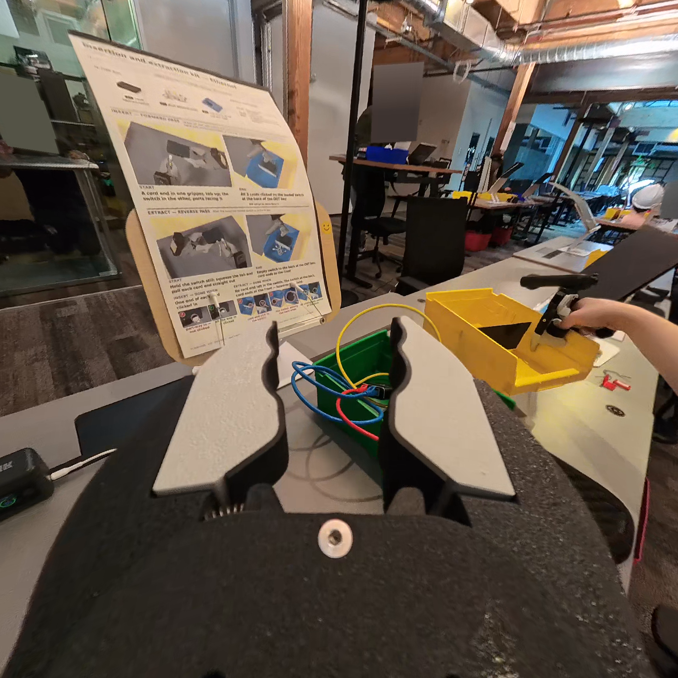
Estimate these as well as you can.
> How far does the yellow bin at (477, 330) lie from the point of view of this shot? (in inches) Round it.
22in
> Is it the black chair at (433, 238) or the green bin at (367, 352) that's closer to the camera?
the green bin
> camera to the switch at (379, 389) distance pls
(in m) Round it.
0.48m
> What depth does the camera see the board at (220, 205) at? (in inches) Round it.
17in
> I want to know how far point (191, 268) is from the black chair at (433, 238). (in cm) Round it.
148cm
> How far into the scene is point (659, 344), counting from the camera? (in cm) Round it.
46cm
